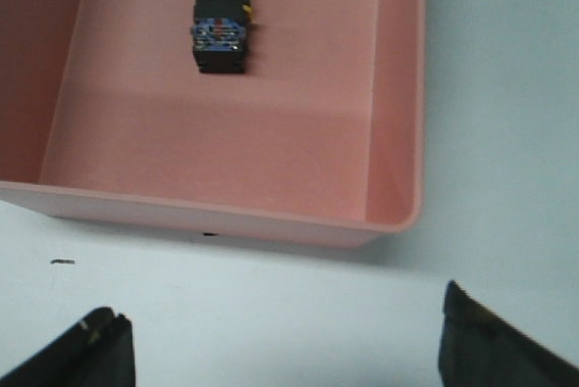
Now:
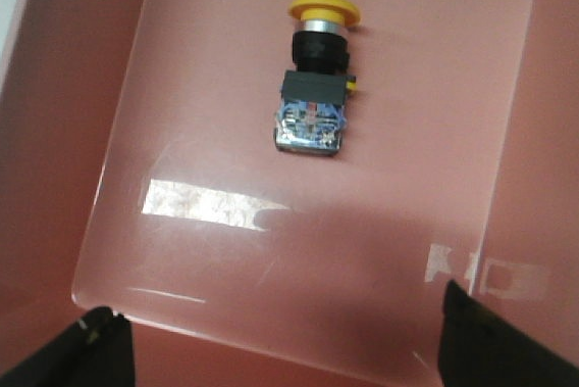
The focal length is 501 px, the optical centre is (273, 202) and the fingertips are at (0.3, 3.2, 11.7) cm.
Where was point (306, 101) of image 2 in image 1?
[213, 18]
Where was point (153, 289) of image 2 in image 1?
[105, 189]
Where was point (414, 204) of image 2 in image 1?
[314, 101]
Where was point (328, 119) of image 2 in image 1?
[232, 30]
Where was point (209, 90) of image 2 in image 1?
[141, 36]
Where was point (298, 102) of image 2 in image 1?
[206, 20]
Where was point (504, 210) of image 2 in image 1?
[382, 99]
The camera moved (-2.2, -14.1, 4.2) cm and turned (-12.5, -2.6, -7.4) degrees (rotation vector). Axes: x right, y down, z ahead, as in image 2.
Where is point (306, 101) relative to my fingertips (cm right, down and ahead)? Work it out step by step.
Match in image 1: (213, 18)
Lens distortion: small
With the camera's turn undone = (213, 18) rotated by (12.5, 2.6, 7.4) degrees = (265, -124)
Shift in y = -124 - 101 = -225 px
Pixels from centre = -124 - 202 = -326 px
Depth = (focal length · move down - pixels from centre · move ahead) / shift = (501 · (-14.1) - (-326) · 4.2) / (-225) = (-7064.1 - (-1369.2)) / (-225) = -5694.9 / (-225) = 25.3 cm
Right of the camera = (x - centre x) · depth / focal length = (306 - 273) · 25.3 / 501 = 1.7 cm
Down from the camera = (y - centre y) · depth / focal length = (101 - 202) · 25.3 / 501 = -5.1 cm
Offset = (right, down, depth) - fingertips = (1.7, -5.1, 25.3) - (0.3, 3.2, 11.7) = (1.4, -8.3, 13.6) cm
Between the fingers? no
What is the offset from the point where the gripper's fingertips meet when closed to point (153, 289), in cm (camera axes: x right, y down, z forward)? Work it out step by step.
Match in image 1: (105, 189)
Lens distortion: small
With the camera's turn undone = (105, 189) rotated by (12.5, 2.6, 7.4) degrees = (135, 58)
Shift in y = 58 - 289 = -231 px
Pixels from centre = 58 - 202 = -144 px
Depth = (focal length · move down - pixels from centre · move ahead) / shift = (501 · (-14.1) - (-144) · 4.2) / (-231) = (-7064.1 - (-604.8)) / (-231) = -6459.3 / (-231) = 28.0 cm
Right of the camera = (x - centre x) · depth / focal length = (153 - 273) · 28.0 / 501 = -6.7 cm
Down from the camera = (y - centre y) · depth / focal length = (289 - 202) · 28.0 / 501 = 4.9 cm
Offset = (right, down, depth) - fingertips = (-6.7, 4.9, 28.0) - (0.3, 3.2, 11.7) = (-7.0, 1.7, 16.3) cm
Between the fingers? no
